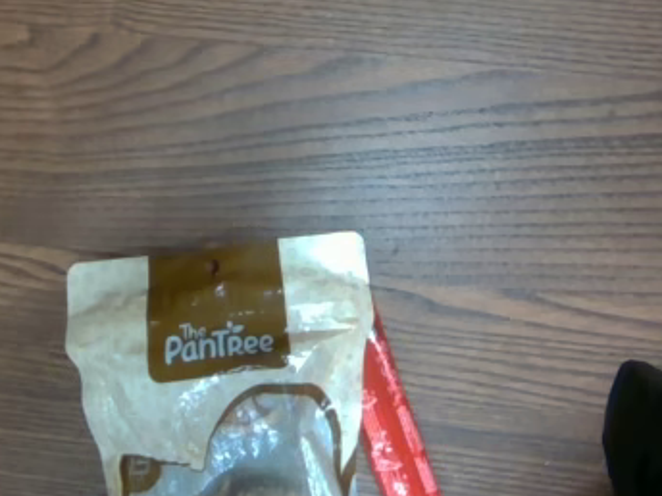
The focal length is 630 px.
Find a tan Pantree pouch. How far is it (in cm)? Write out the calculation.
Location: (218, 331)
Endpoints: (81, 376), (360, 376)
Size in the image = 360 − 81 = 279 px
Real size ≈ 14.2 cm
Distance = focal length × real size / size in the image = 630 × 14.2 / 279 = 32.1 cm
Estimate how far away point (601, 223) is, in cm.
33.3
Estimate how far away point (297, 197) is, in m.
0.34
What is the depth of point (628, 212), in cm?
33.3
